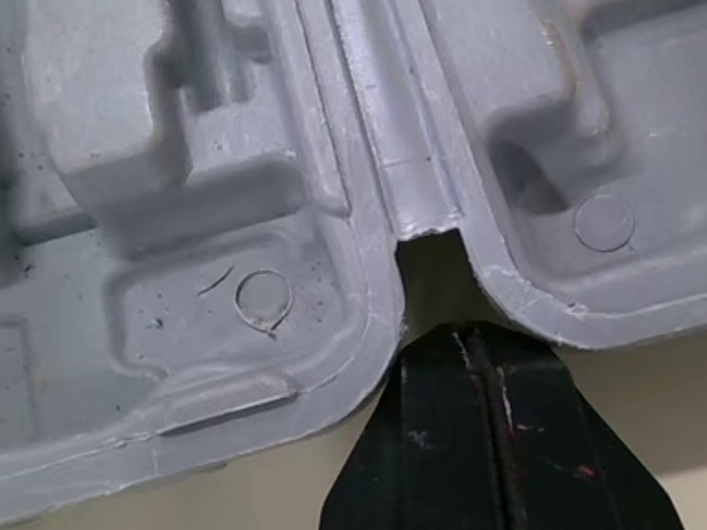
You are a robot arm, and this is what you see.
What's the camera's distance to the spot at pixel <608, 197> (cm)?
9.5 cm
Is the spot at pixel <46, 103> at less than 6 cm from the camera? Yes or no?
no
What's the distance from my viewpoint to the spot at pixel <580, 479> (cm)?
6.3 cm
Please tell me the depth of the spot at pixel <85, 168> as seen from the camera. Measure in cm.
9.7 cm
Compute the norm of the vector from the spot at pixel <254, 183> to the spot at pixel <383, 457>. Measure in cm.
4.4 cm
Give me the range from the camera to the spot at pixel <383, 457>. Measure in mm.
68 mm
